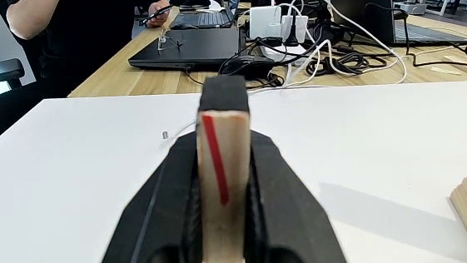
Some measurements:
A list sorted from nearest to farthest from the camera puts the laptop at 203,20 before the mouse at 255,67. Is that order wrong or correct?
Wrong.
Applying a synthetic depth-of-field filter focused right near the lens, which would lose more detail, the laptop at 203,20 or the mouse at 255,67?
The laptop.
